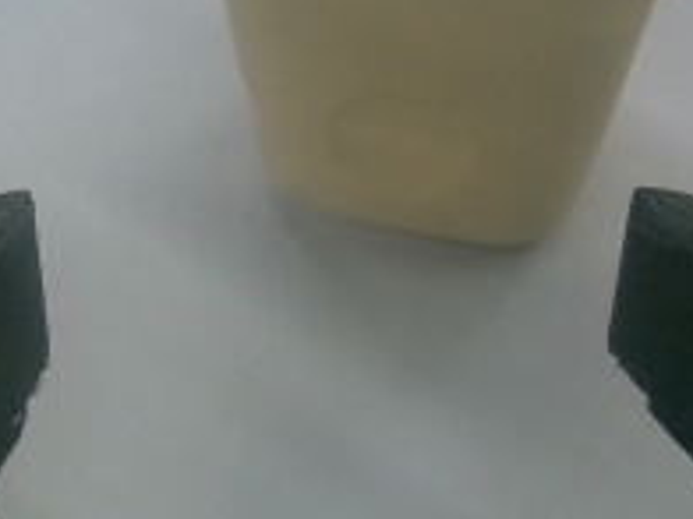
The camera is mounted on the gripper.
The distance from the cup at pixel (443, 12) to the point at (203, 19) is 140 mm.
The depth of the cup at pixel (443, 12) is 132 mm.
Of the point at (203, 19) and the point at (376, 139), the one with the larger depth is the point at (203, 19).
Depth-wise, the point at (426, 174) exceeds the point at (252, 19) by 23 mm.
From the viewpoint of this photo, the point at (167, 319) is 193 mm away.
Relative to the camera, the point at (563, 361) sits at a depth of 186 mm.
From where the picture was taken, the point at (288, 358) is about 187 mm away.
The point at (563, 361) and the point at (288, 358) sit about 65 mm from each other.
